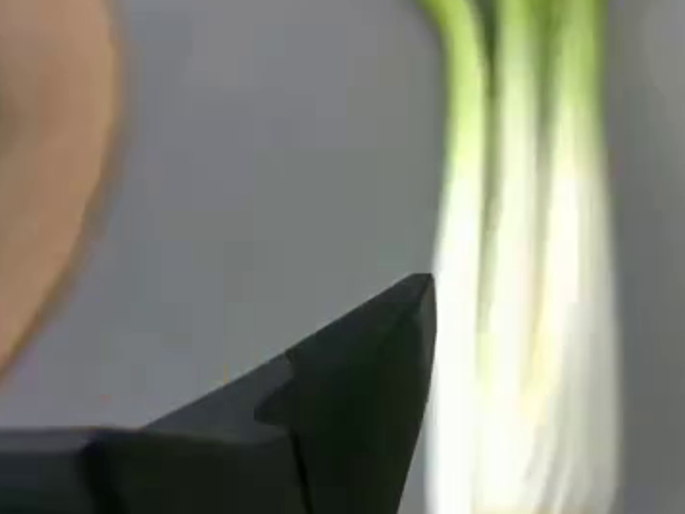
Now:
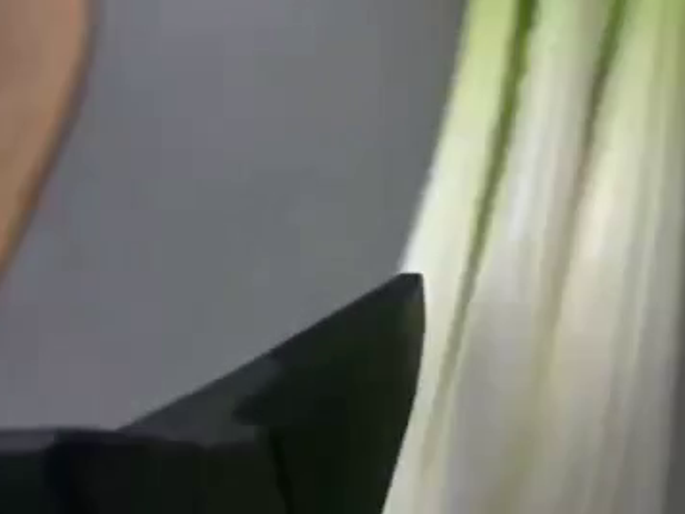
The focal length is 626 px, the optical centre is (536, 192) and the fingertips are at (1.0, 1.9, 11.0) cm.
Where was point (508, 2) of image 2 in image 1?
[478, 74]
